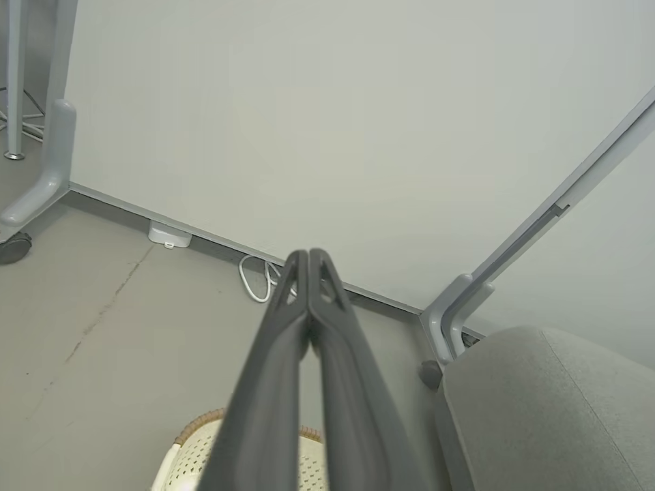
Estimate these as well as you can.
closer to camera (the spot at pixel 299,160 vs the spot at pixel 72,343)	the spot at pixel 72,343
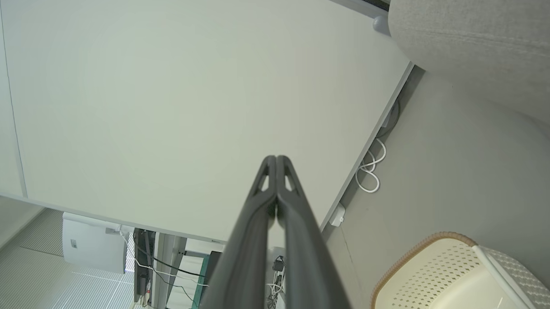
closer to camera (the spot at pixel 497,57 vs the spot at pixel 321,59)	the spot at pixel 497,57
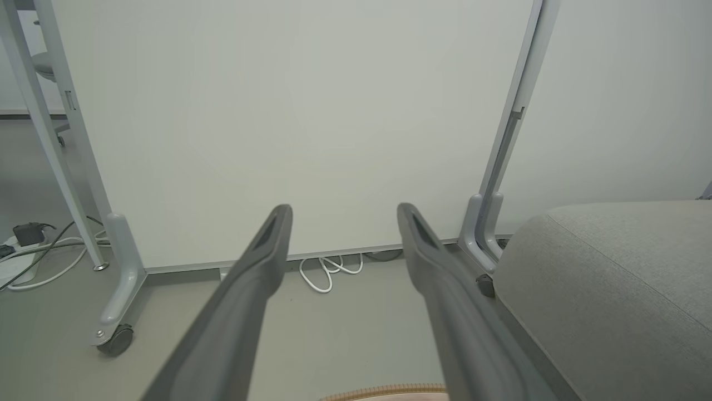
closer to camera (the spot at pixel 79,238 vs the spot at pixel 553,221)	the spot at pixel 553,221
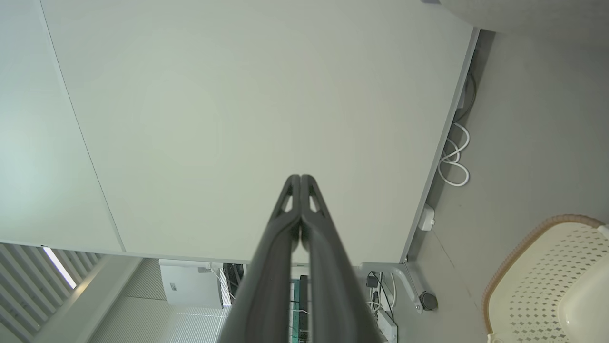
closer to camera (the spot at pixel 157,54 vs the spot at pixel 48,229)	the spot at pixel 157,54
